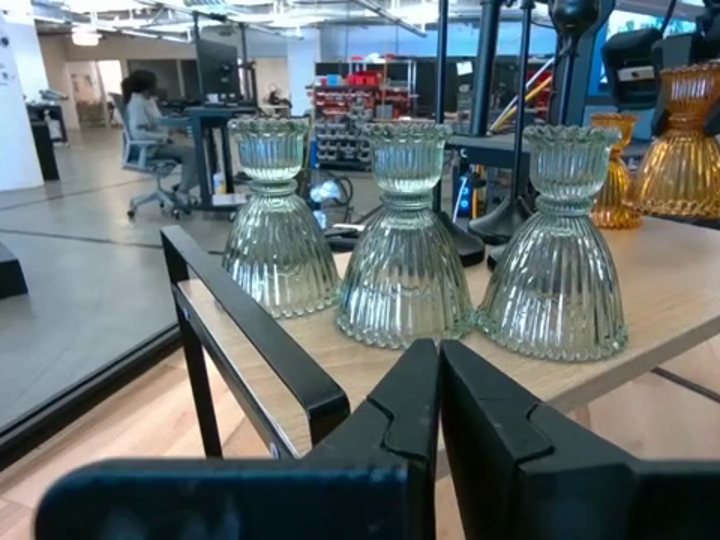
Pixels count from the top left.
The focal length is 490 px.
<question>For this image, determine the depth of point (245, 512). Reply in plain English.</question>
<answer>Estimated at 1.4 inches.</answer>
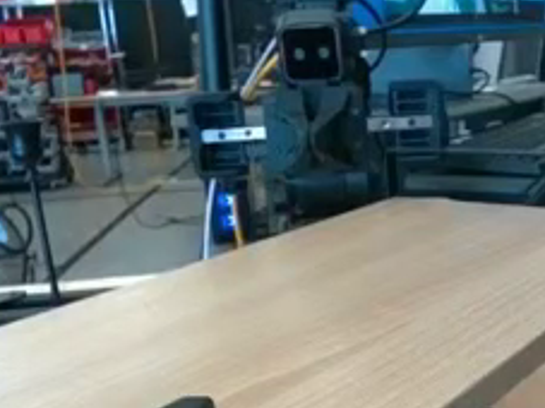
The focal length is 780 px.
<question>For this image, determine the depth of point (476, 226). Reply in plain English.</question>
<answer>Estimated at 16.0 inches.</answer>
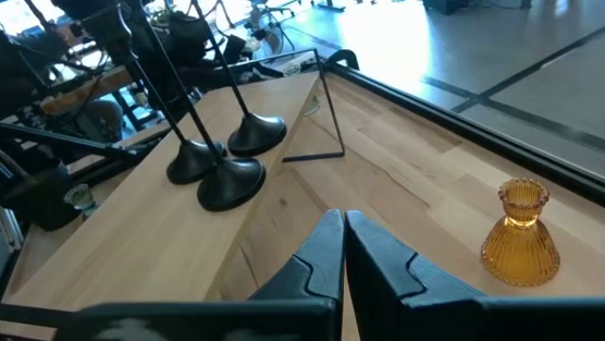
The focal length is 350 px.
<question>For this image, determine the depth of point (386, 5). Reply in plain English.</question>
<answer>Estimated at 159.6 inches.</answer>
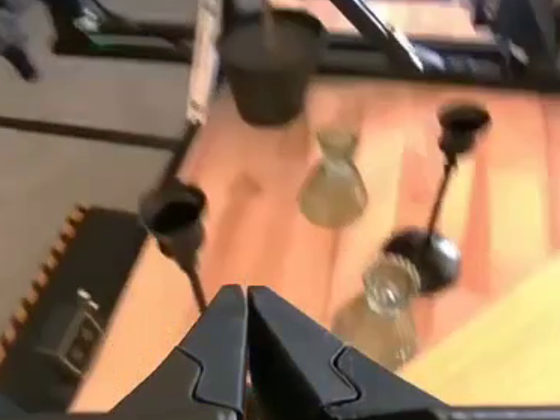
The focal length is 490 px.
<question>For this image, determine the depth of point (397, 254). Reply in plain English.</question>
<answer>Estimated at 18.3 inches.</answer>
